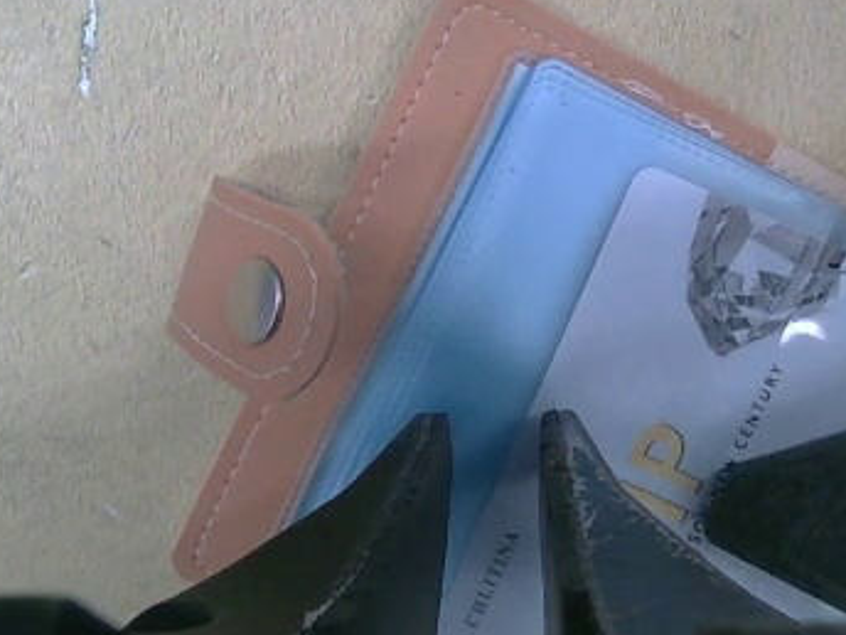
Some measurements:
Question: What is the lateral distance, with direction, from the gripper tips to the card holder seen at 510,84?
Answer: Right by 3 millimetres.

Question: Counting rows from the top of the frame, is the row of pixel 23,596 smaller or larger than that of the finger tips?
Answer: Larger.

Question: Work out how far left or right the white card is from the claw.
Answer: Right by 38 millimetres.

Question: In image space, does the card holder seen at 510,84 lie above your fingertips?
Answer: Yes.

